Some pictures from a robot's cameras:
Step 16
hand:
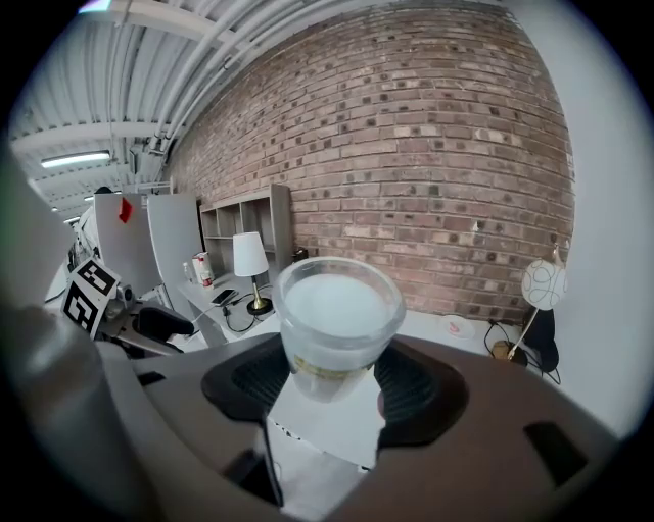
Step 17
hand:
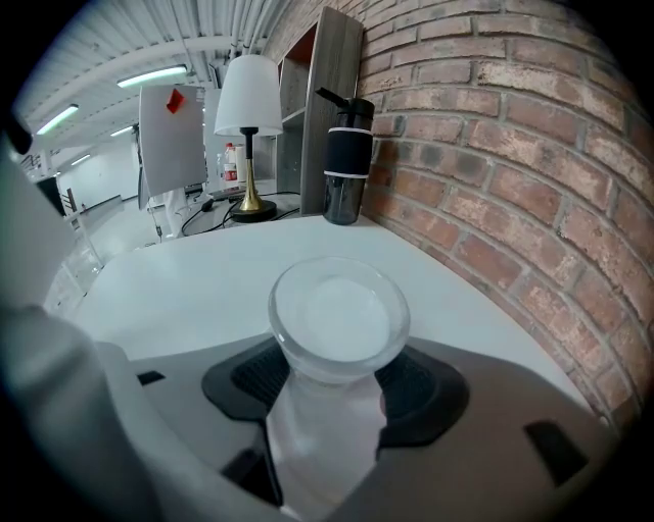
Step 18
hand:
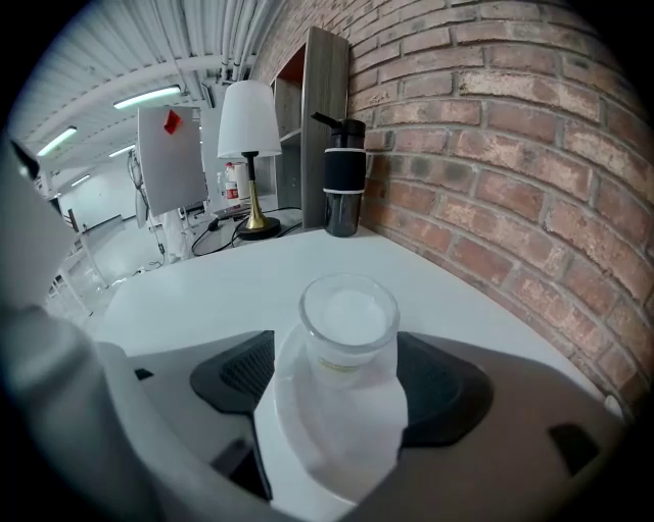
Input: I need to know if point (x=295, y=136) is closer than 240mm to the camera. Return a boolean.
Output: false
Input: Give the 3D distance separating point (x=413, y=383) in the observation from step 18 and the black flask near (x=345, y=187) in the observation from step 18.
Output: approximately 312mm
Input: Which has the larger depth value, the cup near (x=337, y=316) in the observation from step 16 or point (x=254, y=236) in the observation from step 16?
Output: point (x=254, y=236) in the observation from step 16
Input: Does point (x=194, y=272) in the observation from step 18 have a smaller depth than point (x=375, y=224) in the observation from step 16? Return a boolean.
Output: true
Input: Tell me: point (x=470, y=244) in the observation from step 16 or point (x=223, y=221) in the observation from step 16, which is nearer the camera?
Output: point (x=470, y=244) in the observation from step 16
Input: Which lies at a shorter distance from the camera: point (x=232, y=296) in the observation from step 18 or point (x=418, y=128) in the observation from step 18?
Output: point (x=232, y=296) in the observation from step 18
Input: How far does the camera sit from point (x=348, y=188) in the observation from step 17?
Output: approximately 285mm
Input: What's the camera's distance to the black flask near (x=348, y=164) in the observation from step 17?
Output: approximately 255mm
